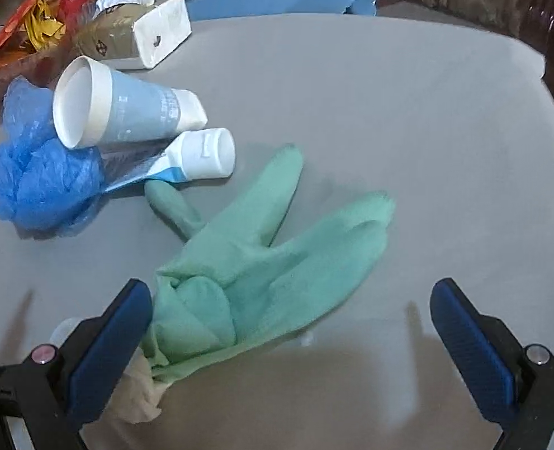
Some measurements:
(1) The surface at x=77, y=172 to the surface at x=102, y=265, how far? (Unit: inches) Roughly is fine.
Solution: 2 inches
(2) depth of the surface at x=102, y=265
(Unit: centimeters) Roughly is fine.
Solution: 17 centimeters
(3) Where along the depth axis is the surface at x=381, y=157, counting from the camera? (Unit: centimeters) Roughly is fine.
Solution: 18 centimeters
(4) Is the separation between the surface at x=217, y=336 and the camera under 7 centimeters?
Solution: no
